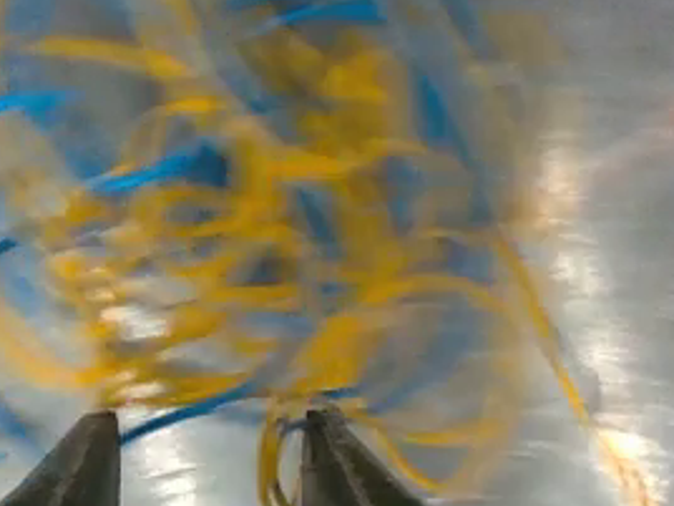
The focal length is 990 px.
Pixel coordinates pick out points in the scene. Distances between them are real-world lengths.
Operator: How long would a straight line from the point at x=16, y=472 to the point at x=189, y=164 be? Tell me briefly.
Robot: Straight line: 7.8 centimetres.
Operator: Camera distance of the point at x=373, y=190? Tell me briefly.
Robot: I'd estimate 18.2 centimetres.
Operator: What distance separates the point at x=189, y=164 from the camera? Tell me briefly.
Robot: Around 18.5 centimetres.
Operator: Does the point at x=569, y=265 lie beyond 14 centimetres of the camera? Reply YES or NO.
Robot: YES.
